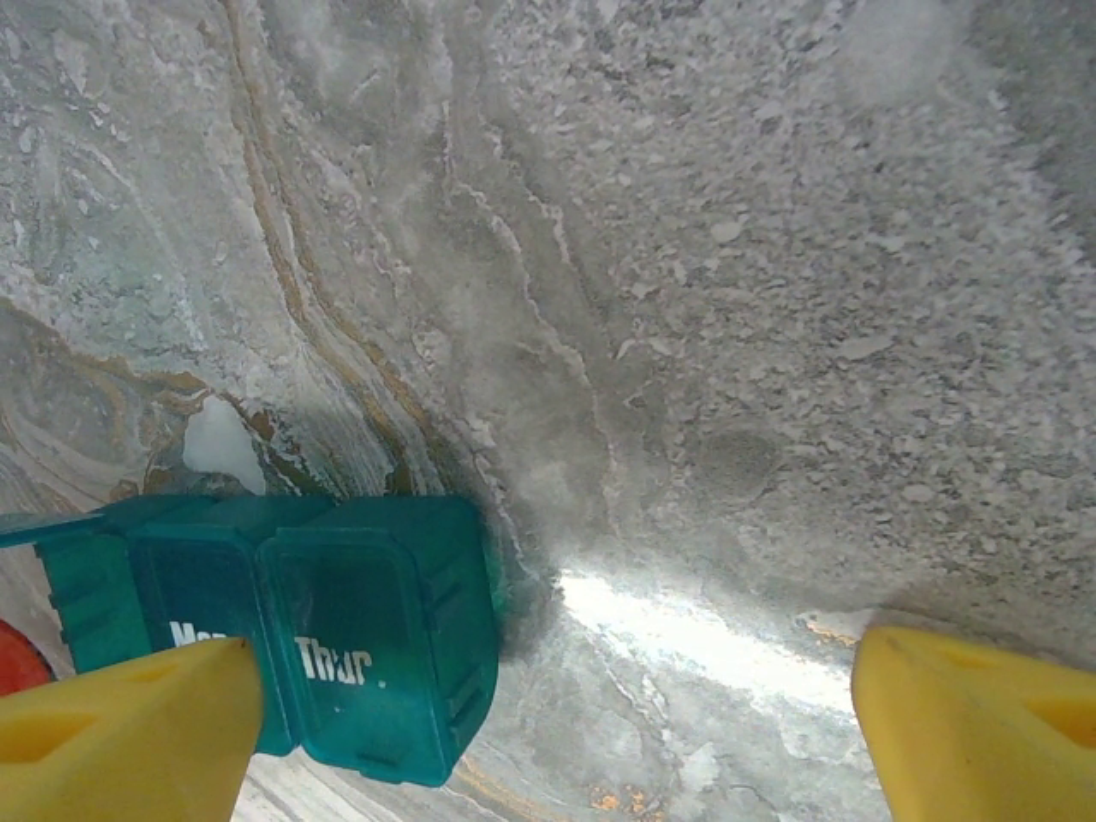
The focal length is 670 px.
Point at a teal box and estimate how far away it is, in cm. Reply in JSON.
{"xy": [382, 615], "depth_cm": 9.4}
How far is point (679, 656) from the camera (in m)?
0.10
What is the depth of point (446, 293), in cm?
10.5
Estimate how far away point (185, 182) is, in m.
0.12
